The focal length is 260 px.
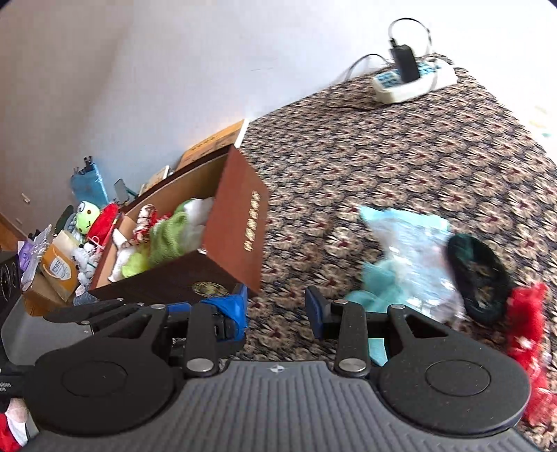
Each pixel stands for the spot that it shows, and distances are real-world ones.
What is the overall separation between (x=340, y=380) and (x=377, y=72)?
671 millimetres

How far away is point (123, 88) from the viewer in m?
0.64

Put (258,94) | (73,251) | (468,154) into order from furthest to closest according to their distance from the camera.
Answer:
(73,251) > (258,94) > (468,154)

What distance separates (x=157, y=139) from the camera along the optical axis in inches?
31.01

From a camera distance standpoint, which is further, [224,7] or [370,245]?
[224,7]

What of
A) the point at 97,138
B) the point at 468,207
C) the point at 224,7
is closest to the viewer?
the point at 468,207

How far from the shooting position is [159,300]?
1.148 feet

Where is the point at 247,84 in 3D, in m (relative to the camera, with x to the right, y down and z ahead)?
(-0.082, -0.384, 0.629)

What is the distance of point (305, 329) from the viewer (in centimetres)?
26.4

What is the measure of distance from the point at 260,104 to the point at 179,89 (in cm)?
24.8

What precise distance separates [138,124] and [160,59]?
10.15 inches

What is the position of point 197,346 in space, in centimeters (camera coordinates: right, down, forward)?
(-2.2, 3.3, 6.2)

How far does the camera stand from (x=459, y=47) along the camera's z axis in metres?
0.43

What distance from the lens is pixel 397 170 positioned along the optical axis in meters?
0.33

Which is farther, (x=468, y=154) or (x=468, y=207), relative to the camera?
(x=468, y=154)

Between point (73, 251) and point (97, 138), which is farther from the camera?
point (97, 138)

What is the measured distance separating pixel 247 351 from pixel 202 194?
0.30m

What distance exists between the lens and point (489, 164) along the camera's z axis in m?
0.24

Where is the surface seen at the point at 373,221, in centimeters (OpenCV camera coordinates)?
(8.2, -0.4, 21.4)

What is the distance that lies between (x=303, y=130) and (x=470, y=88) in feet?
1.20

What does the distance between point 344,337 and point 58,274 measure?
1107mm

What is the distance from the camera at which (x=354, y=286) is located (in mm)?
265

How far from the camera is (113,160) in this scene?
0.86 meters
